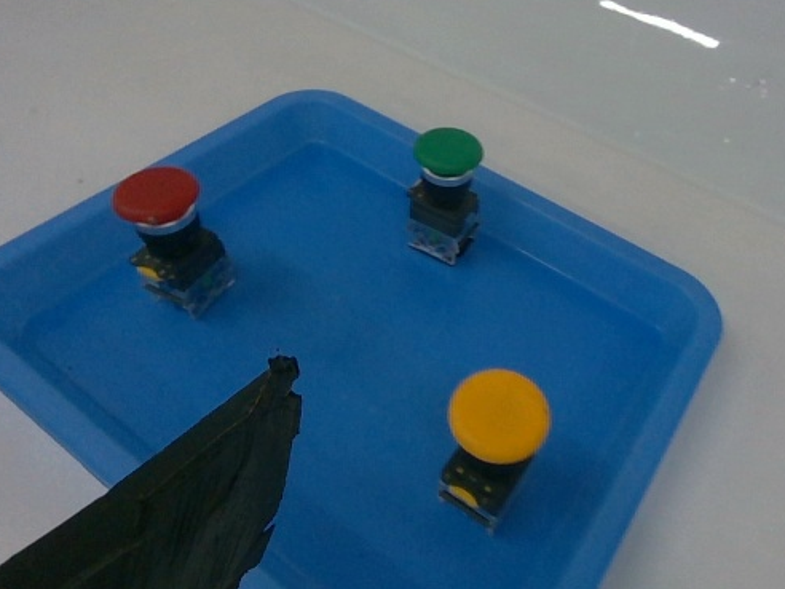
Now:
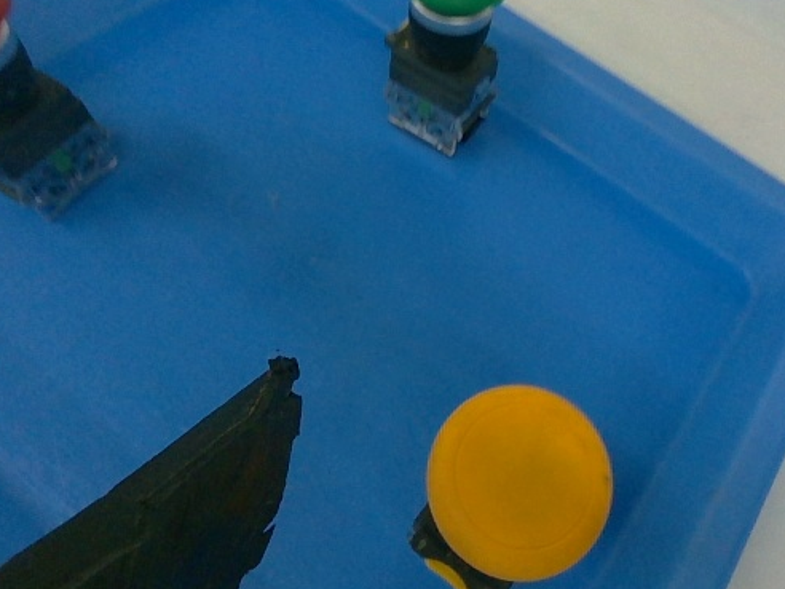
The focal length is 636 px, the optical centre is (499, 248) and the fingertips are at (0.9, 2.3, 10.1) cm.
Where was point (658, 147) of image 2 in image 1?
[590, 249]
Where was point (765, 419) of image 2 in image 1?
[661, 409]
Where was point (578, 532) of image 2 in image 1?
[532, 436]
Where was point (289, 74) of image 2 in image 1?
[341, 219]
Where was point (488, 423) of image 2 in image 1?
[479, 387]
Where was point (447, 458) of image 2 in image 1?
[459, 403]
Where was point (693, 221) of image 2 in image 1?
[617, 295]
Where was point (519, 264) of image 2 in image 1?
[501, 330]
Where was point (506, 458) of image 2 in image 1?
[490, 403]
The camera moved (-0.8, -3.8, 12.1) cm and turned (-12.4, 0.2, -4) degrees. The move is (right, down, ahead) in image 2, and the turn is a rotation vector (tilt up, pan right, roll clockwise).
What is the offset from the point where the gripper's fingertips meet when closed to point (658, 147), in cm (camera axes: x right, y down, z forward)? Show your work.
In image 1: (590, 249)
Lens distortion: small
Corrected for the turn = (590, 249) rotated by (12.4, -0.2, 4) degrees = (594, 116)
Parallax in x = 594 - 658 = -64 px
Pixels from centre = 594 - 499 = 95 px
Depth = (focal length * move right - pixels from centre * move ahead) / parallax = (636 * (-0.8) - 95 * 12.1) / (-64) = (-508.8 - 1149.5) / (-64) = -1658.3 / (-64) = 25.9 cm
Right of the camera = (x - centre x) * depth / focal length = (658 - 499) * 25.9 / 636 = 6.5 cm
Down from the camera = (y - centre y) * depth / focal length = (147 - 248) * 25.9 / 636 = -4.1 cm
Offset = (right, down, depth) - fingertips = (6.5, -4.1, 25.9) - (0.9, 2.3, 10.1) = (5.6, -6.4, 15.8) cm
Between the fingers? no
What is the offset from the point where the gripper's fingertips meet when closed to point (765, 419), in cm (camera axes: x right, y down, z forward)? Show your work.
In image 1: (661, 409)
Lens distortion: small
Corrected for the turn = (661, 409) rotated by (12.4, -0.2, 4) degrees = (647, 278)
Parallax in y = 278 - 419 = -141 px
Pixels from centre = 278 - 248 = 30 px
Depth = (focal length * move down - pixels from centre * move ahead) / parallax = (636 * (-3.8) - 30 * 12.1) / (-141) = (-2416.8 - 363) / (-141) = -2779.8 / (-141) = 19.7 cm
Right of the camera = (x - centre x) * depth / focal length = (765 - 499) * 19.7 / 636 = 8.2 cm
Down from the camera = (y - centre y) * depth / focal length = (419 - 248) * 19.7 / 636 = 5.3 cm
Offset = (right, down, depth) - fingertips = (8.2, 5.3, 19.7) - (0.9, 2.3, 10.1) = (7.3, 3.0, 9.6) cm
Between the fingers? no
